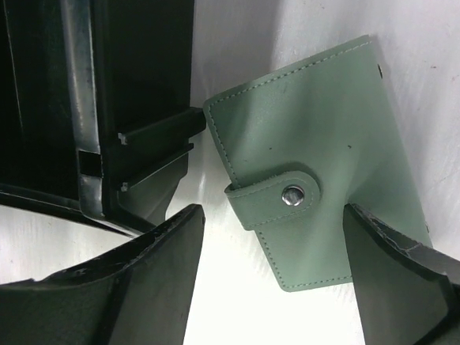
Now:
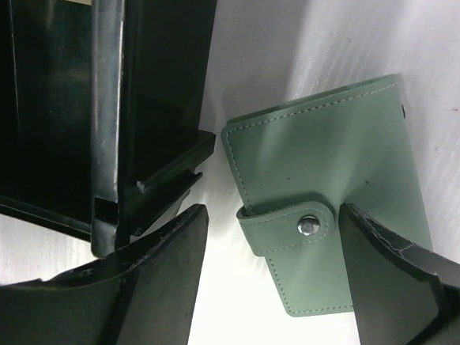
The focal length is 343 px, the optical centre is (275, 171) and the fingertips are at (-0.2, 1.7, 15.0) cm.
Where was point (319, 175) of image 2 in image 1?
[301, 143]
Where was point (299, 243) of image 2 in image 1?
[286, 214]
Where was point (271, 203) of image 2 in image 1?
[255, 175]
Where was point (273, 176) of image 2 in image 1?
[256, 147]
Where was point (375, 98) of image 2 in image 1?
[349, 57]
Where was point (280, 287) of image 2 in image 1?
[273, 261]
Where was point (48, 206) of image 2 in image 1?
[49, 190]
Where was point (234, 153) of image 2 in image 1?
[216, 126]
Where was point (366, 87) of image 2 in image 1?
[340, 47]
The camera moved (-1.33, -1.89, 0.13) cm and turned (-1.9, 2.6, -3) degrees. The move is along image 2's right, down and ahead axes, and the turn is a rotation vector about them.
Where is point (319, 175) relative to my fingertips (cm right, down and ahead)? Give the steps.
Same point in image 1: (301, 143)
Lens distortion: small
Corrected for the turn = (301, 143) rotated by (1.9, -2.6, 3) degrees = (287, 133)
Disparity in y = 133 - 175 = -42 px
Pixels from centre = 133 - 171 = -38 px
Depth = (focal length * move down - pixels from centre * move ahead) / disparity = (343 * (-1.89) - (-38) * 0.13) / (-42) = (-648.27 - (-4.94)) / (-42) = -643.33 / (-42) = 15.3 cm
Right of the camera = (x - centre x) * depth / focal length = (319 - 275) * 15.3 / 343 = 2.0 cm
Down from the camera = (y - centre y) * depth / focal length = (175 - 171) * 15.3 / 343 = 0.2 cm
Offset = (right, down, depth) - fingertips = (2.0, 0.2, 15.3) - (-0.2, 1.7, 15.0) = (2.2, -1.5, 0.3) cm
Between the fingers? maybe
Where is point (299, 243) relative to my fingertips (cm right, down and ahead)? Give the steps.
Same point in image 1: (286, 214)
Lens distortion: small
Corrected for the turn = (286, 214) rotated by (1.9, -2.6, 3) degrees = (268, 203)
Disparity in y = 203 - 243 = -40 px
Pixels from centre = 203 - 171 = 32 px
Depth = (focal length * move down - pixels from centre * move ahead) / disparity = (343 * (-1.89) - 32 * 0.13) / (-40) = (-648.27 - 4.16) / (-40) = -652.43 / (-40) = 16.3 cm
Right of the camera = (x - centre x) * depth / focal length = (299 - 275) * 16.3 / 343 = 1.1 cm
Down from the camera = (y - centre y) * depth / focal length = (243 - 171) * 16.3 / 343 = 3.4 cm
Offset = (right, down, depth) - fingertips = (1.1, 3.4, 16.3) - (-0.2, 1.7, 15.0) = (1.3, 1.7, 1.3) cm
Between the fingers? no
